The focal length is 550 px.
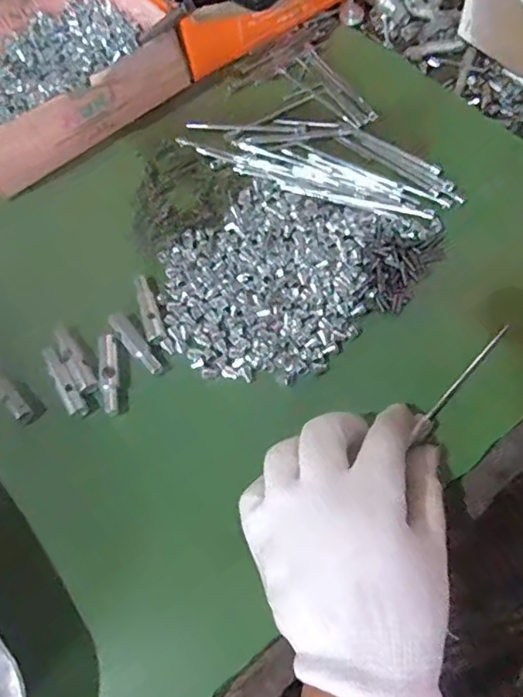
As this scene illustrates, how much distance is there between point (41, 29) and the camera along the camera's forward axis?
460 millimetres

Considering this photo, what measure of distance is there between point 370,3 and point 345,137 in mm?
155

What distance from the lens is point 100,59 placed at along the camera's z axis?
0.43 m

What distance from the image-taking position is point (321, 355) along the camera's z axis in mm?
332

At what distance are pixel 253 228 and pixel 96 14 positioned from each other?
0.813 feet

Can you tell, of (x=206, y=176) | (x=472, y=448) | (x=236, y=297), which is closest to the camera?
(x=472, y=448)

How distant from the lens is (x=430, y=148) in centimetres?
38.2

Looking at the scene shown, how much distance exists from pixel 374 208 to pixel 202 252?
122 millimetres

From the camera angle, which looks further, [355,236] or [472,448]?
[355,236]

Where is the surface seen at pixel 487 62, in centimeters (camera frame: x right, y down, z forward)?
(18.0, -22.8, 41.4)

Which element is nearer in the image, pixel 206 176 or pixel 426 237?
pixel 426 237

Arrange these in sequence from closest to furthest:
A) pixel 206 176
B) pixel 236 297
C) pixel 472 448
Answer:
pixel 472 448 → pixel 236 297 → pixel 206 176

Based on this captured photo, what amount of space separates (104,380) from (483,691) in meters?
0.32

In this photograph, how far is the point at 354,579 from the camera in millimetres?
233

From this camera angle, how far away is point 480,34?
402mm

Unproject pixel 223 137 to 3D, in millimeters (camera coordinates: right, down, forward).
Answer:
(-28, -160, 410)

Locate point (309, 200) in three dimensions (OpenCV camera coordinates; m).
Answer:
(0.034, -0.104, 0.377)

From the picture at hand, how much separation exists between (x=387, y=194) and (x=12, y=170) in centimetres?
26.4

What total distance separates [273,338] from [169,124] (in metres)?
0.21

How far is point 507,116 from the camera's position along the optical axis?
39.5 centimetres

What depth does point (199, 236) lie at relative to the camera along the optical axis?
1.243 ft

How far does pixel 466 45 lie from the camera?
0.42 meters

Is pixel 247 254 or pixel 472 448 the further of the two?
pixel 247 254
